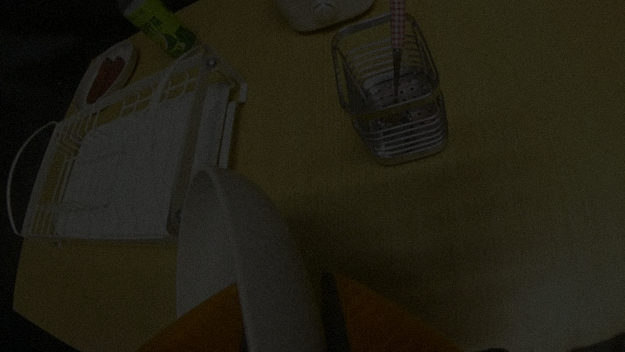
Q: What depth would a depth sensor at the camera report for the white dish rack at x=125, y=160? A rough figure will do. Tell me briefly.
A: It's roughly 49cm from the lens.
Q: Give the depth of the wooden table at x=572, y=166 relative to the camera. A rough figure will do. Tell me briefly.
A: Estimated at 24cm.
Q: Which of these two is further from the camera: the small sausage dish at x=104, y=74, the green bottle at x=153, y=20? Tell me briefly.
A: The small sausage dish.
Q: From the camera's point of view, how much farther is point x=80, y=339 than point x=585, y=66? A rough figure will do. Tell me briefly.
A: It's 16cm deeper.
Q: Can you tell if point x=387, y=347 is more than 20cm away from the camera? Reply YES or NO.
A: NO.
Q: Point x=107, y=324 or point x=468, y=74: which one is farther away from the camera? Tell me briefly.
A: Point x=107, y=324 lies farther out.
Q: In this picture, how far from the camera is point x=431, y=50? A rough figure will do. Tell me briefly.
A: 35cm, roughly.
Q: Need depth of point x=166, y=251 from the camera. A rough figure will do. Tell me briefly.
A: Somewhere near 40cm.
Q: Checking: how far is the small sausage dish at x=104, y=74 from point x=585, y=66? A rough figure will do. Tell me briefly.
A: Looks like 84cm.
